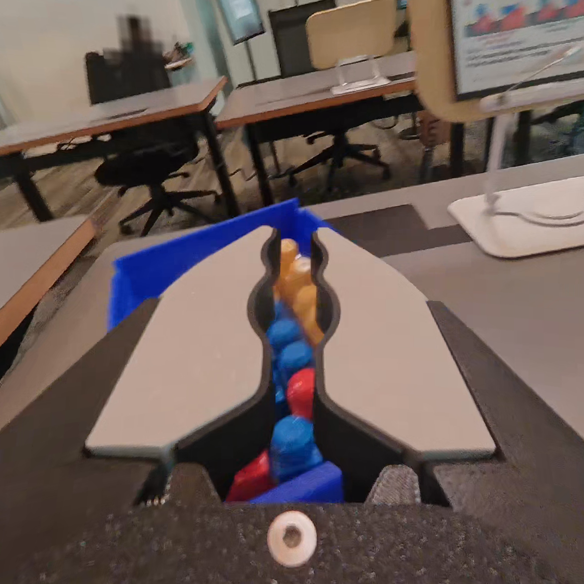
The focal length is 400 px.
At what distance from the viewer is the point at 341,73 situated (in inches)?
64.03

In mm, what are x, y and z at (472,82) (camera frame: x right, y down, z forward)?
(194, -227, 405)

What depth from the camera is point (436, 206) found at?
1.931ft

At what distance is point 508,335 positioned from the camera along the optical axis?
371 millimetres

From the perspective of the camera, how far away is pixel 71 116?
203.6cm

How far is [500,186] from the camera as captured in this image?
0.596 metres

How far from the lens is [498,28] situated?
388 millimetres

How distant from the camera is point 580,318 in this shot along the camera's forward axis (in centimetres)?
36.8

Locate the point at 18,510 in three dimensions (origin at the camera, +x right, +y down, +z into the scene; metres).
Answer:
(-0.037, 0.029, 0.058)

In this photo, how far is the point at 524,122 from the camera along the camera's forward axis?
1508mm

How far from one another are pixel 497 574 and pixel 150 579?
39 mm

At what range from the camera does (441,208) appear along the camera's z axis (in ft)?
1.908

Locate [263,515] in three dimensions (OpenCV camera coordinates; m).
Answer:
(-0.003, 0.028, 0.054)
